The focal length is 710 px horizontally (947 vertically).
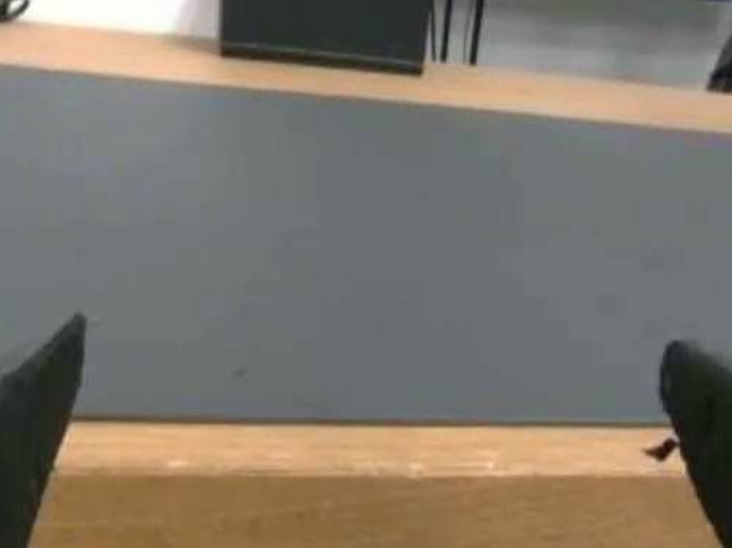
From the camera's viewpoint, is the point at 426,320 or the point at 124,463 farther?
the point at 426,320

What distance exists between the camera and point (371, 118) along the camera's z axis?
20.21 inches

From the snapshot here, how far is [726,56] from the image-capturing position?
229.8cm

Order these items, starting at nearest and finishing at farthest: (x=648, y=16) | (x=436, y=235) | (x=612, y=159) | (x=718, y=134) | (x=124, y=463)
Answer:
(x=124, y=463) < (x=436, y=235) < (x=612, y=159) < (x=718, y=134) < (x=648, y=16)

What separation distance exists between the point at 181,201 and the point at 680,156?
0.397m

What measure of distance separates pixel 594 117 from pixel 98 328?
52.8 centimetres

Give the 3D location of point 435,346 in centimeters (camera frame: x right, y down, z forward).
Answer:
(2.4, 1.9, 24.2)

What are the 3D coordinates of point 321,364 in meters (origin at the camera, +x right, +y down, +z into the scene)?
(-0.014, 0.022, 0.222)

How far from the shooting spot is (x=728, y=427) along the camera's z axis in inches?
4.20

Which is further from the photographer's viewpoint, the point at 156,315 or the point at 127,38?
the point at 127,38

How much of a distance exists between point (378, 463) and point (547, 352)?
8.6cm

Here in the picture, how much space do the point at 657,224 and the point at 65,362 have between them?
1.146 feet

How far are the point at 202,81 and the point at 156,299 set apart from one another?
350 mm

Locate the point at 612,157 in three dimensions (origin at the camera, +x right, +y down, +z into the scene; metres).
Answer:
(0.174, -0.061, 0.513)

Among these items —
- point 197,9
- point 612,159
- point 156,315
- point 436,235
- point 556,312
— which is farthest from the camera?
point 197,9

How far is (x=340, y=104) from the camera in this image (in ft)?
1.763

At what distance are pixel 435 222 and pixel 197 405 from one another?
0.176 m

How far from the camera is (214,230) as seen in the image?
0.297 meters

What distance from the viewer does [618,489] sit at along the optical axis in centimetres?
21.0

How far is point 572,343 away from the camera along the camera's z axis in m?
0.260

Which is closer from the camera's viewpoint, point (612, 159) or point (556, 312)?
point (556, 312)

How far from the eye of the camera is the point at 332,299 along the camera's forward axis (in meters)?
0.259

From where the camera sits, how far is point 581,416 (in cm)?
22.1
